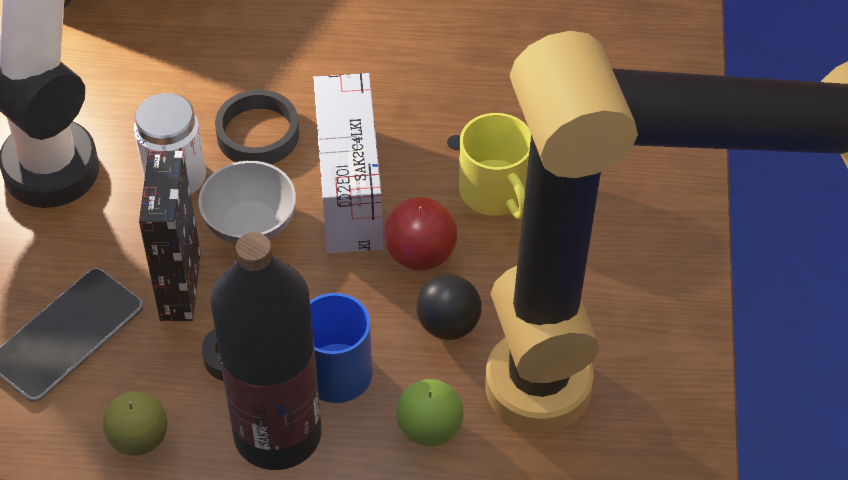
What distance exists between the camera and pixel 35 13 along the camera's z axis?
1.803m

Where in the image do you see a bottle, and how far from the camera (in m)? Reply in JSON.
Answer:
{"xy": [267, 356], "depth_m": 1.630}

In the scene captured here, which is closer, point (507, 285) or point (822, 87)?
point (822, 87)

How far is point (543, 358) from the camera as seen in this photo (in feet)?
5.636

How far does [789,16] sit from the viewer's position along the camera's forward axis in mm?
3043

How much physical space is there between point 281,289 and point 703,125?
0.390 metres

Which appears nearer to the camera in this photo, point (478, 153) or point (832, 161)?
point (478, 153)

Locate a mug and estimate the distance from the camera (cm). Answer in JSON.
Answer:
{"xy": [338, 333], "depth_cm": 186.1}

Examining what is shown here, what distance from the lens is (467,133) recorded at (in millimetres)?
1957

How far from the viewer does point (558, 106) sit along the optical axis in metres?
1.454

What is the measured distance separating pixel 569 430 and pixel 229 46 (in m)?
0.635

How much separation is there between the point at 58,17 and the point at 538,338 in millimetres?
580

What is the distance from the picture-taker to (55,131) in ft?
6.251

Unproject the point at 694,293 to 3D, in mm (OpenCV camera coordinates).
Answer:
(283, 56, 1917)

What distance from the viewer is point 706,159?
2025 mm

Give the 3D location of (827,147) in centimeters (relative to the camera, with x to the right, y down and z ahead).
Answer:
(35.5, -8.1, 161.3)

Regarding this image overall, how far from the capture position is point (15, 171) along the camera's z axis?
6.470 ft

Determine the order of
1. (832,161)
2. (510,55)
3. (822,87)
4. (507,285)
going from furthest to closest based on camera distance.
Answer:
(832,161)
(510,55)
(507,285)
(822,87)

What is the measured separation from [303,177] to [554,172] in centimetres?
57.3
